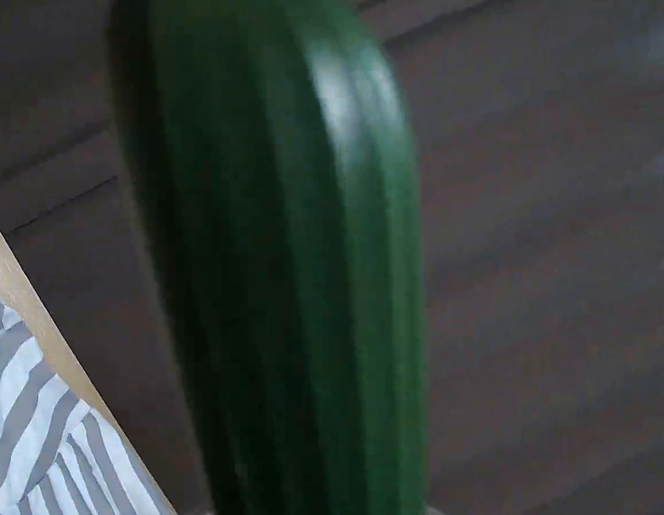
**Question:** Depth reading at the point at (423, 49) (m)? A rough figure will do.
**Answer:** 1.01 m

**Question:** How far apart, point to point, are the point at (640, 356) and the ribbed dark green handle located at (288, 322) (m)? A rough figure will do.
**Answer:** 1.33 m

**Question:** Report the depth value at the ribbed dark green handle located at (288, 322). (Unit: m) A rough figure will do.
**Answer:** 0.06 m

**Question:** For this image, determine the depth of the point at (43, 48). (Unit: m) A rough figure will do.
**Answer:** 0.91 m

